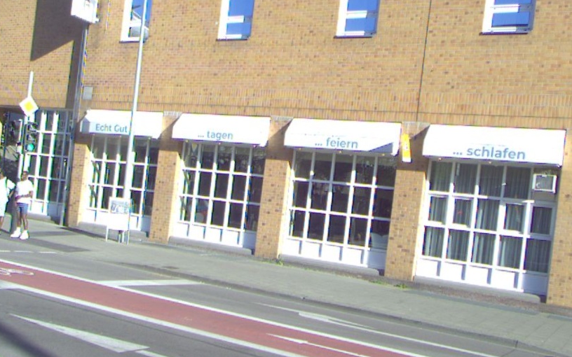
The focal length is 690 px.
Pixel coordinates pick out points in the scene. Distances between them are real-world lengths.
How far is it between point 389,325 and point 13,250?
890 centimetres

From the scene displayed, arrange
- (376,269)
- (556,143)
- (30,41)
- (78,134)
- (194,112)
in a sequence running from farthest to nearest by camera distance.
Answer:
(30,41) → (78,134) → (194,112) → (376,269) → (556,143)

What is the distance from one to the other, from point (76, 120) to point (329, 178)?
8.75m

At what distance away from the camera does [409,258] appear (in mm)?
17397

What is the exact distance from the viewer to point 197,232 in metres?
20.8

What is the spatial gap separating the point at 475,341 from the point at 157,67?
544 inches

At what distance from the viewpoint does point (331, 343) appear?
923 cm

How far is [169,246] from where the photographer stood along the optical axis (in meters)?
20.6

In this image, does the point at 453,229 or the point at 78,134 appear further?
the point at 78,134

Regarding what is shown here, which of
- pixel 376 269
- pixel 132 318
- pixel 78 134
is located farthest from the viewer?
pixel 78 134

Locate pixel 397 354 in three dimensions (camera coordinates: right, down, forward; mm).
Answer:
(1448, 2225, 9047)

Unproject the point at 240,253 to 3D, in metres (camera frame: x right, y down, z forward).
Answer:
(-1.31, 2.08, 19.73)

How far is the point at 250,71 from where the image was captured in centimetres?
2010

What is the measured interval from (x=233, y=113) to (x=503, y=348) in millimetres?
11274

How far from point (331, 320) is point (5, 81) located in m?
18.6

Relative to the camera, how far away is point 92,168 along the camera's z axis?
910 inches

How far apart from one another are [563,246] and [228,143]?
9.17 m

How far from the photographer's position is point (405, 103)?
1782cm

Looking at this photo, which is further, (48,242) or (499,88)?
(48,242)

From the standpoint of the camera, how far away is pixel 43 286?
417 inches

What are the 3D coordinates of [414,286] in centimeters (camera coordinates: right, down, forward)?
(316, 259, 1719)

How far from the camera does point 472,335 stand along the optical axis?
1188 centimetres

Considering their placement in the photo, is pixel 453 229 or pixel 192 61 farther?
pixel 192 61
